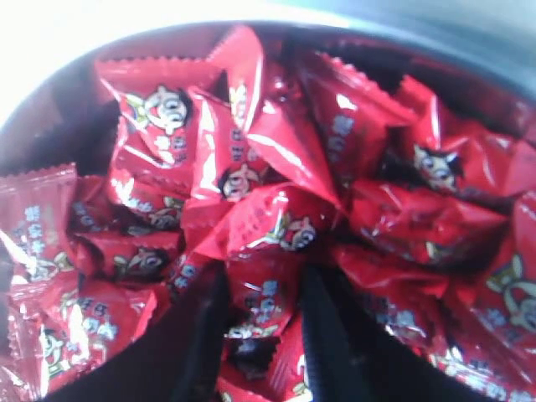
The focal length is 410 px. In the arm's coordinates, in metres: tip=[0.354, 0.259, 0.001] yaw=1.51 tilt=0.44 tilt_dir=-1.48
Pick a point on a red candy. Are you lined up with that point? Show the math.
Red candy: pixel (429, 228)
Where the gripper would land: (264, 292)
Gap right in the picture ≈ 0.039 m
Gap up in the picture ≈ 0.032 m
Picture right, in the arm's axes = (cos(yaw), sin(yaw)) = (cos(1.51), sin(1.51)) = (0.061, 0.998)
Picture up, in the arm's axes = (-sin(yaw), cos(yaw)) = (-0.998, 0.061)
Move = gap right * picture right + gap up * picture up = 0.039 * (0.061, 0.998) + 0.032 * (-0.998, 0.061) = (-0.030, 0.041) m
Target = tip + move = (0.354, 0.259) + (-0.030, 0.041) = (0.324, 0.300) m
Length of the move = sqrt((-0.030)^2 + 0.041^2) = 0.051 m
Lined up (within 0.02 m)? 0.051 >= 0.02, so no
